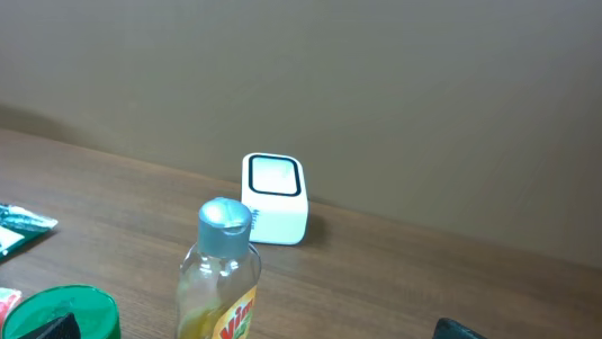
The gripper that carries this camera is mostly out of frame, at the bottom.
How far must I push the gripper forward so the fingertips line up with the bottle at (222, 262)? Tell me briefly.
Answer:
Still 10.4 cm.
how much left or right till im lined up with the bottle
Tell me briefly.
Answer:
About 2.0 cm to the left.
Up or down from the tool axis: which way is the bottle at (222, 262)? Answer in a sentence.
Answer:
Move the gripper down.
